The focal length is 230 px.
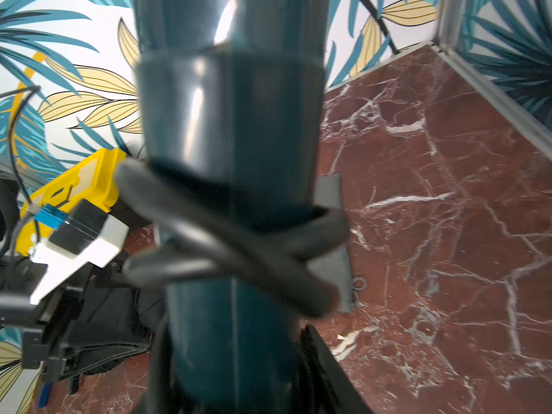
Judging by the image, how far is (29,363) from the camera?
0.18m

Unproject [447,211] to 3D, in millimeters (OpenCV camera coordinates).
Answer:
(267, 6, 402)

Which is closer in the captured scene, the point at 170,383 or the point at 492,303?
the point at 170,383

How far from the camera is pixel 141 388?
43.2 centimetres

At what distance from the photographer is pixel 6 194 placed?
18.2 centimetres

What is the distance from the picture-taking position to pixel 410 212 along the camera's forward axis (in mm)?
419

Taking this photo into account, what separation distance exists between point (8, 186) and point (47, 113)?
1.787ft

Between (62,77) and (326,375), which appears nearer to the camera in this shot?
(326,375)

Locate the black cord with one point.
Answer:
(227, 243)

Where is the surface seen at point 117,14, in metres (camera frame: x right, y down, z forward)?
(-0.321, -0.364, 0.430)

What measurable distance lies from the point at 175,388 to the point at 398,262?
1.290 feet

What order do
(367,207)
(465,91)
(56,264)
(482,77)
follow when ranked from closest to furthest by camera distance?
(56,264)
(367,207)
(465,91)
(482,77)

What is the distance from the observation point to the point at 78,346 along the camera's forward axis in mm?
193

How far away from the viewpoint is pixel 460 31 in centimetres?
56.1

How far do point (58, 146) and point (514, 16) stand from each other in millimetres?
1066

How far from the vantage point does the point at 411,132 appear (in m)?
0.48

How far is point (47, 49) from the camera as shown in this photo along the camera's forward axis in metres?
0.44

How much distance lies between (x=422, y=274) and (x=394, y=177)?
0.17 m
